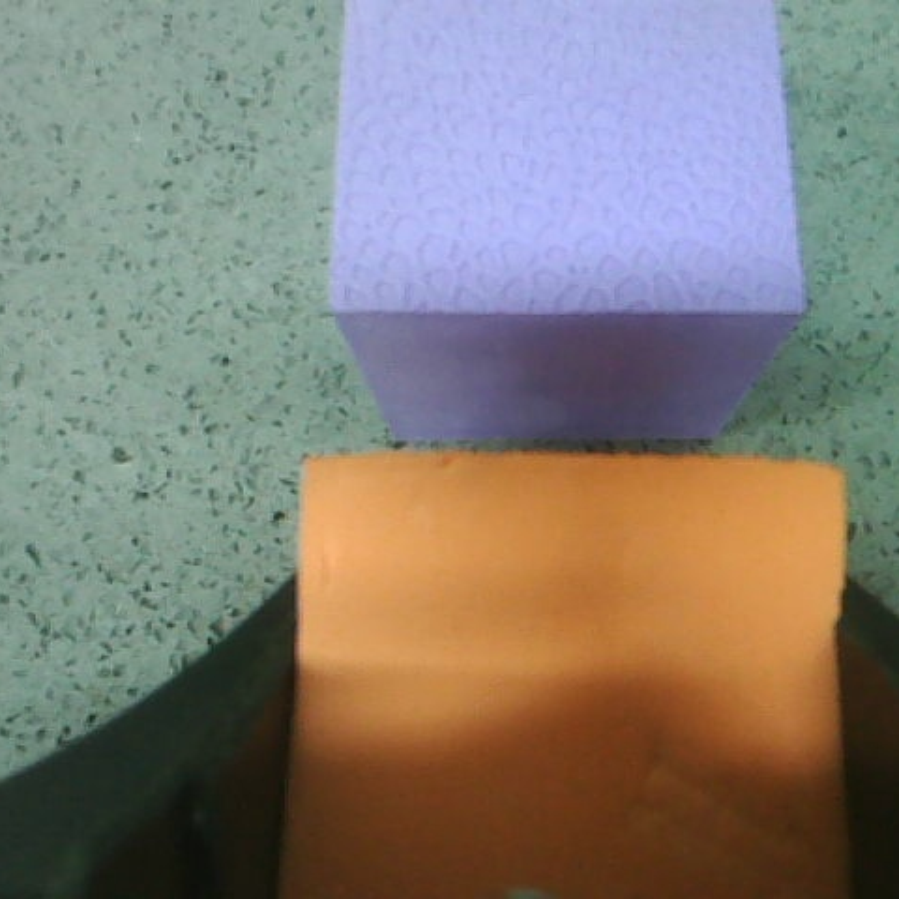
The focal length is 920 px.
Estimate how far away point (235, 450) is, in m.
0.168
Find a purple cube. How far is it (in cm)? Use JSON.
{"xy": [566, 261], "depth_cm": 11.7}
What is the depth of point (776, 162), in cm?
12.2
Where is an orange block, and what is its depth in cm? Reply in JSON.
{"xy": [570, 678], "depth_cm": 9.3}
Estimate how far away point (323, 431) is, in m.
0.170
